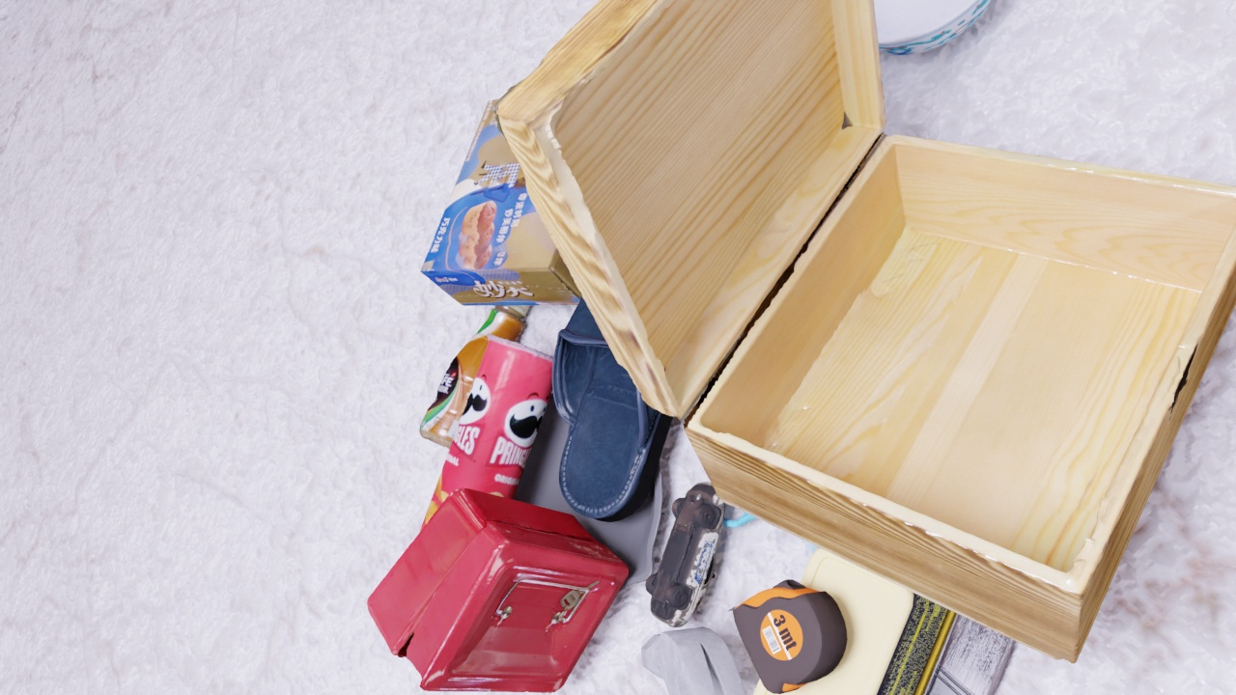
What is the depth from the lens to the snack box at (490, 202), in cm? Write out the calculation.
Opposite edges: (489, 103), (575, 303)
Actual span parallel to the image plane ~ 20.5 cm
Span in pixels = sqrt((575 - 489)**2 + (303 - 103)**2) = 218 px
Focal length ~ 890 px
Distance from the camera = focal length * actual span / span in pixels = 890 * 20.5 / 218 = 83.7 cm
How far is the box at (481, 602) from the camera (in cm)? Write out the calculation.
Opposite edges: (563, 513), (425, 690)
Actual span parallel to the image plane ~ 17.2 cm
Span in pixels = sqrt((563 - 425)**2 + (690 - 513)**2) = 224 px
Distance from the camera = focal length * actual span / span in pixels = 890 * 17.2 / 224 = 68.3 cm
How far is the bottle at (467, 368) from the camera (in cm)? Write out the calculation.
Opposite edges: (514, 305), (426, 439)
Actual span parallel to the image plane ~ 15.4 cm
Span in pixels = sqrt((514 - 426)**2 + (439 - 305)**2) = 160 px
Distance from the camera = focal length * actual span / span in pixels = 890 * 15.4 / 160 = 85.7 cm
